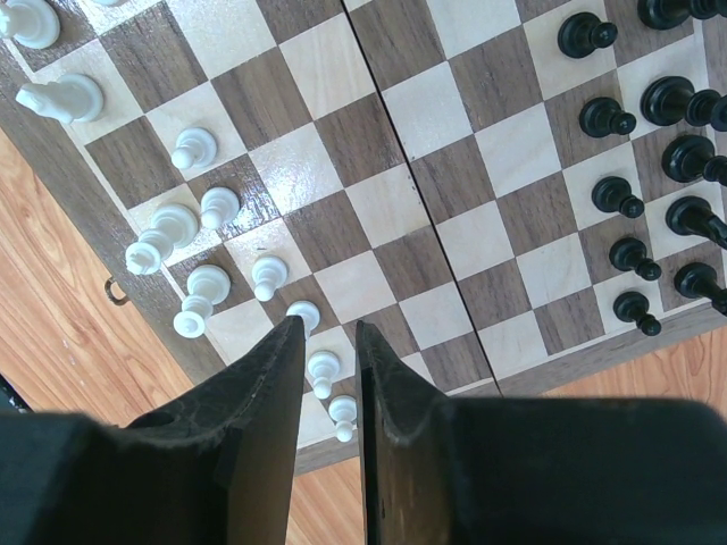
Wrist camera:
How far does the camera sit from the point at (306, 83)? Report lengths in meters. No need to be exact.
I'd say 0.19 m.
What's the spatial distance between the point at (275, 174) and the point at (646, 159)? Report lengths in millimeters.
My estimate is 157 mm.
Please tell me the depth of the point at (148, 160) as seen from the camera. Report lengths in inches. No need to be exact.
Estimated at 8 in.
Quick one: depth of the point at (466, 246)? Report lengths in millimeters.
222 mm.
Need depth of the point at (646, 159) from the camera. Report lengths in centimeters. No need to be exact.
About 21 cm.
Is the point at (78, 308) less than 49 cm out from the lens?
yes
